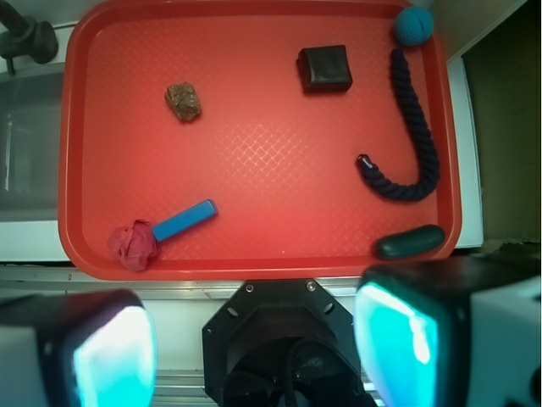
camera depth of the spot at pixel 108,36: 30.0 cm.
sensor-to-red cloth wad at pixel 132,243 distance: 26.1 cm.
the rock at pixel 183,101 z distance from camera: 28.2 cm.
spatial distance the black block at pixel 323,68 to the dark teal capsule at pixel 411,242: 19.8 cm.
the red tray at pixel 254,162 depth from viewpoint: 29.3 cm.
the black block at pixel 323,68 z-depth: 28.0 cm.
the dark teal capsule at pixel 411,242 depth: 27.7 cm.
